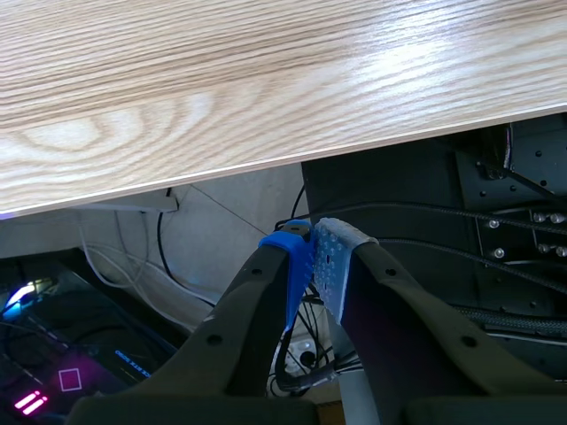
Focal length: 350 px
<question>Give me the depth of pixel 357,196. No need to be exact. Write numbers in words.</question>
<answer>Thirty-seven centimetres.</answer>
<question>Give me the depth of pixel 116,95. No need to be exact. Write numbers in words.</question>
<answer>Fifteen centimetres.</answer>
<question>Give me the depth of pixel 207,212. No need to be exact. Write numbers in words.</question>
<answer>Ninety-two centimetres.</answer>
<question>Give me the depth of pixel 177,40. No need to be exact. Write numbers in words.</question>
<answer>Fifteen centimetres.</answer>
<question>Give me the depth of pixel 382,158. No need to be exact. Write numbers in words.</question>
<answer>Thirty-seven centimetres.</answer>
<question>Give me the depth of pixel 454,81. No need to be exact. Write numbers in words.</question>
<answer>Fourteen centimetres.</answer>
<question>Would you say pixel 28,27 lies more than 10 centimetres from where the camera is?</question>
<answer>Yes.</answer>
